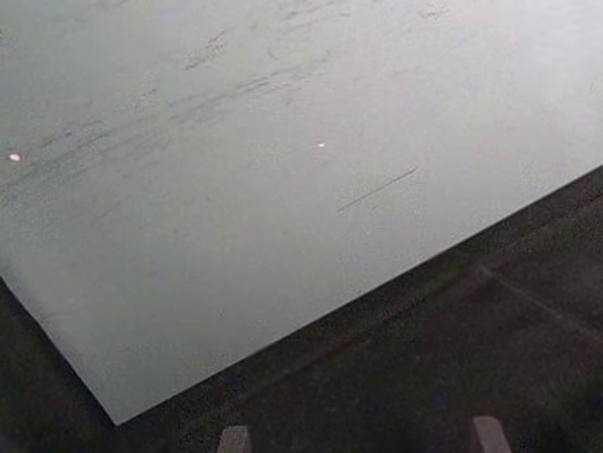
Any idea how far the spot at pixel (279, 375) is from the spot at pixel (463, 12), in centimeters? I get 54.9 cm.
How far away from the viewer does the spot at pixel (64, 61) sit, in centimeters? Its depth is about 59.4 cm.
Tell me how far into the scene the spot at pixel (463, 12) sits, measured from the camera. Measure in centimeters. Estimated at 70.9 cm.
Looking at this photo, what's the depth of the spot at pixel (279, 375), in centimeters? 38.6 cm.
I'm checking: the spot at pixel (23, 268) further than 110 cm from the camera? no
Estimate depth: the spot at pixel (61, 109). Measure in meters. It's 0.607 m away.
